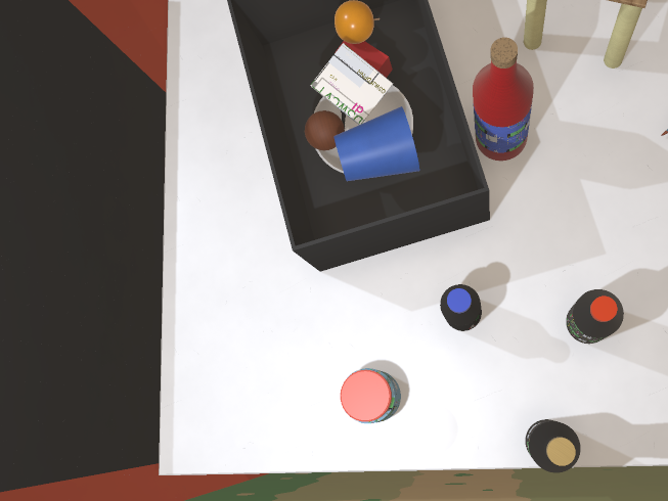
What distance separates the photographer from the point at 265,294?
1.210m

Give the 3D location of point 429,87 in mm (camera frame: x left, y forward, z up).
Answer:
(-144, 1217, 246)

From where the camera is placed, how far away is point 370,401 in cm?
105.1

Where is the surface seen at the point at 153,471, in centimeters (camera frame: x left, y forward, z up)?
(46.4, 211.9, -57.2)

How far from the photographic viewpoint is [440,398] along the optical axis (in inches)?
44.62

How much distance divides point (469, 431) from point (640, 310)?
292 mm

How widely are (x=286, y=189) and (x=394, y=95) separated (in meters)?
0.225

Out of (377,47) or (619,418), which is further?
(377,47)

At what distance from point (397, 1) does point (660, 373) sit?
0.675 m

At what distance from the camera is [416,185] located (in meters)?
1.193

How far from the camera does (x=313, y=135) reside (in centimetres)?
113.5

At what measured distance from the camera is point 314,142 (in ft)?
3.745

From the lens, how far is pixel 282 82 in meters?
1.264

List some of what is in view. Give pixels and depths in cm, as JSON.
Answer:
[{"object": "cup", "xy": [377, 147], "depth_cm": 106.9}, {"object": "bottle", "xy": [502, 103], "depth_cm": 97.9}, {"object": "jar", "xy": [370, 396], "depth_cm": 105.2}]

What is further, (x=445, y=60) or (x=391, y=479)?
(x=391, y=479)

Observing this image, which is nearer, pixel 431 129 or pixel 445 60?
pixel 445 60

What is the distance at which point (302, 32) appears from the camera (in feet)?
4.176

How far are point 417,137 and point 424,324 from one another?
280 millimetres
